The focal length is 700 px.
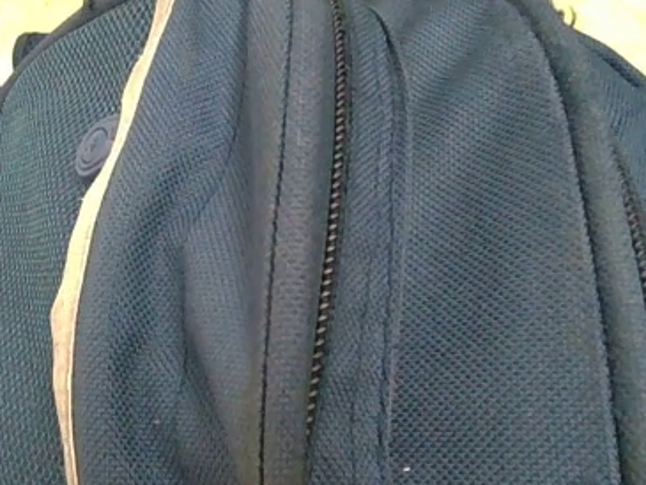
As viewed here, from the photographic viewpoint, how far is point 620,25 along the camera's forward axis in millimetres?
318

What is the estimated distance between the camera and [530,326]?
11.6cm

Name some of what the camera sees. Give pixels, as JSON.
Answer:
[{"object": "zip", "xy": [326, 289]}]

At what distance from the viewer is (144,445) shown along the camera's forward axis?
110 mm

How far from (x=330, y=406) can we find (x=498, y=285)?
38 mm

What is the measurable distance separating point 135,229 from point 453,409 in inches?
2.47

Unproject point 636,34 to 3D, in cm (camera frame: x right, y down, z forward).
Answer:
(13.4, -8.9, 31.4)

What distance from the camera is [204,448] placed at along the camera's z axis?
0.355 ft

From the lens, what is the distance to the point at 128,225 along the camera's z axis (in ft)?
0.40

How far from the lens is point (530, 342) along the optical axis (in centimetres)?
11.5

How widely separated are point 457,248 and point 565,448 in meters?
0.04

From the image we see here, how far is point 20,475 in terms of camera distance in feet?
0.43

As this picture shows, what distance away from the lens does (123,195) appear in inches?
4.90

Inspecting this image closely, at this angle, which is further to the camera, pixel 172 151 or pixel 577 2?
pixel 577 2

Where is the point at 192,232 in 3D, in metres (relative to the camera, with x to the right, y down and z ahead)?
(-0.023, -0.002, 0.122)

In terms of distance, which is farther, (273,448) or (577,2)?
(577,2)

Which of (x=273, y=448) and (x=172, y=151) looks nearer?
(x=273, y=448)

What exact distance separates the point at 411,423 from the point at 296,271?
35 millimetres
